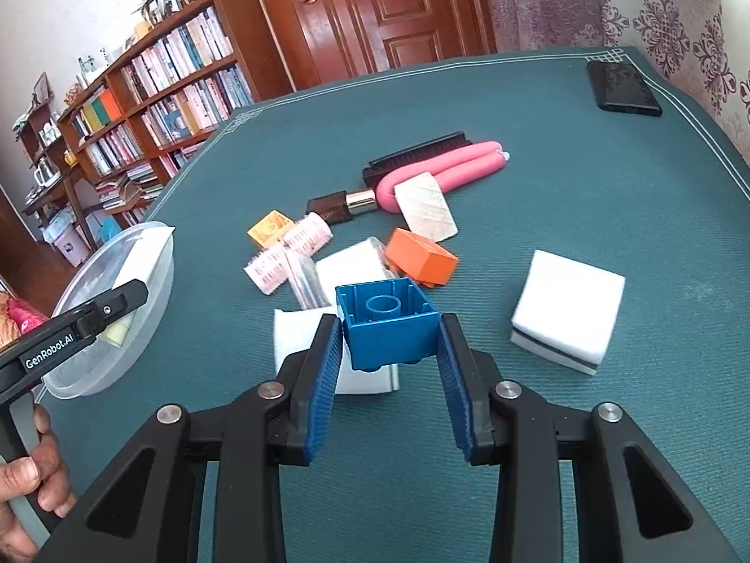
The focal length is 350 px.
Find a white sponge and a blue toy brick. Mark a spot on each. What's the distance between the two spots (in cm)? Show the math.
White sponge: at (565, 315), depth ~ 14.7 cm
Blue toy brick: at (389, 317), depth ~ 11.4 cm
Gap in the image plane ~ 8.5 cm
Depth gap = 14.7 - 11.4 = 3.3 cm
Total distance = sqrt(gap in the image plane**2 + depth gap**2) = sqrt(8.5**2 + 3.3**2) = 9.1 cm
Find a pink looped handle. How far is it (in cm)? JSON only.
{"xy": [458, 167], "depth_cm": 26.8}
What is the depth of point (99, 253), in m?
0.330
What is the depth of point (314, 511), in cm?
13.0
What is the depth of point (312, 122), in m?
0.474
